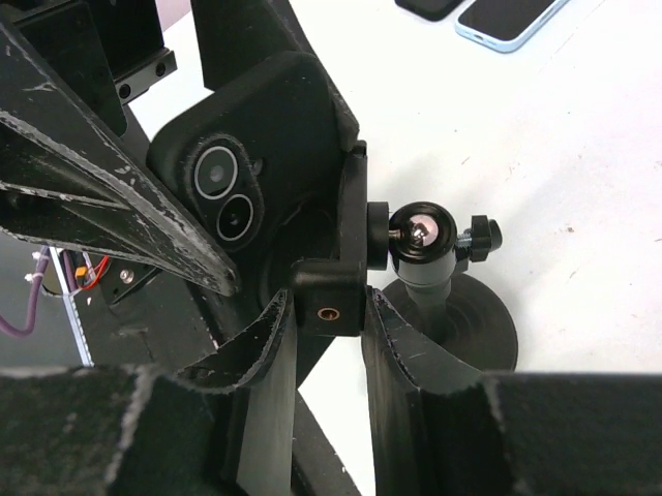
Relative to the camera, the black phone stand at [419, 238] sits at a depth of 15.5 centimetres.
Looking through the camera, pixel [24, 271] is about 47.7 centimetres away.
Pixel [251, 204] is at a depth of 13.1 centimetres.
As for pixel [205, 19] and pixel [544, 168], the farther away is pixel [544, 168].
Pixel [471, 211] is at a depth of 34.3 centimetres.
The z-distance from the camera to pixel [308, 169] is 15.1 centimetres.
